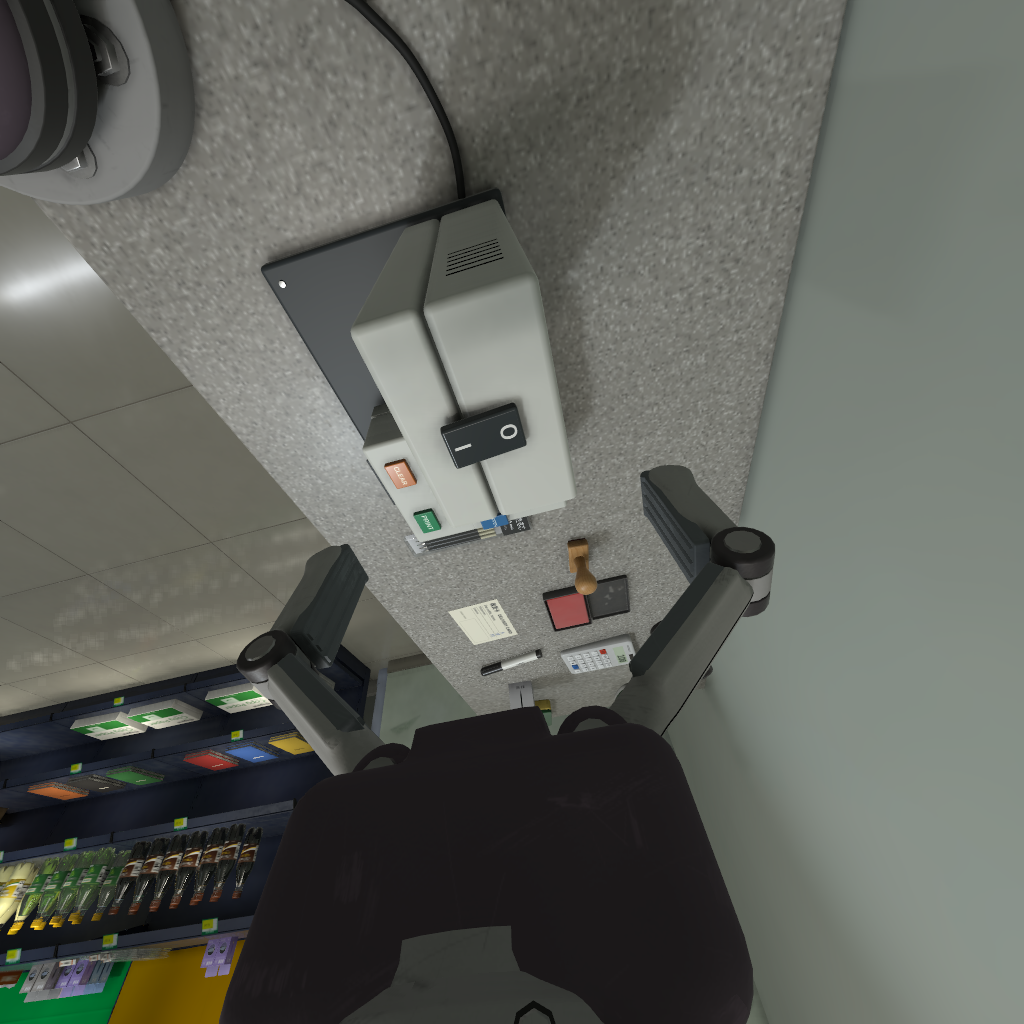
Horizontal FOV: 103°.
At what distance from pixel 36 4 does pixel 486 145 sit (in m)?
0.230

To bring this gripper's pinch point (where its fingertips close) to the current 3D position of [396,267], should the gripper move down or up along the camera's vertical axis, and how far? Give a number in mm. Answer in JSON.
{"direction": "up", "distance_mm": 133}

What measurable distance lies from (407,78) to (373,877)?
0.404 meters

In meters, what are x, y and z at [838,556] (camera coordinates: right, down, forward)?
(0.333, 0.045, 0.414)

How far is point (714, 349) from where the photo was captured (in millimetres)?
422

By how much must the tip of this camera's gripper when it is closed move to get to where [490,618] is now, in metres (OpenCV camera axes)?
(-0.033, 0.187, 0.600)

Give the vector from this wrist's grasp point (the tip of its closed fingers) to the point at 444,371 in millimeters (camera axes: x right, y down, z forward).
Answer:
(-24, -65, 46)

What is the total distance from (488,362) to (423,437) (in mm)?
47

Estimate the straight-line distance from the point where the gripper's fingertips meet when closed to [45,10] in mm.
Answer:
316

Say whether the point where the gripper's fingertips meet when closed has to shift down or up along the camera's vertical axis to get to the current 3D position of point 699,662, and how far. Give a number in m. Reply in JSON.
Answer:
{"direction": "down", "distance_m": 0.022}

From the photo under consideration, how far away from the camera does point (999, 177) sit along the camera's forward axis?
214 millimetres

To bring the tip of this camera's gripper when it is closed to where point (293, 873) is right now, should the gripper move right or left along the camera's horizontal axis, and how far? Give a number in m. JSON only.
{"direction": "left", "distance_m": 0.021}

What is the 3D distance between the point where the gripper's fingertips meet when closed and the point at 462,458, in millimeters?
70

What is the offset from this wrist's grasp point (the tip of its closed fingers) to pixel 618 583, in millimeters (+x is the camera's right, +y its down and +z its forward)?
(186, 117, 559)

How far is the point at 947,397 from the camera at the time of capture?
0.881 ft

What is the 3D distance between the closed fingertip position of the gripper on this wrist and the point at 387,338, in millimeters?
90

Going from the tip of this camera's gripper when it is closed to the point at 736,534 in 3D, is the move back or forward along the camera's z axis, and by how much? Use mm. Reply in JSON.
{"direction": "back", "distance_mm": 43}

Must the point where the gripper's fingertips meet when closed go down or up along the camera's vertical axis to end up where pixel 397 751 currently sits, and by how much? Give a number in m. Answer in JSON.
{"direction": "down", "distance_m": 0.035}

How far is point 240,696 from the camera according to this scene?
2310mm

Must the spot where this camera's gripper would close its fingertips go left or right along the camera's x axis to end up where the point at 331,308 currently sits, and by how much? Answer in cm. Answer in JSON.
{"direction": "left", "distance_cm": 14.8}
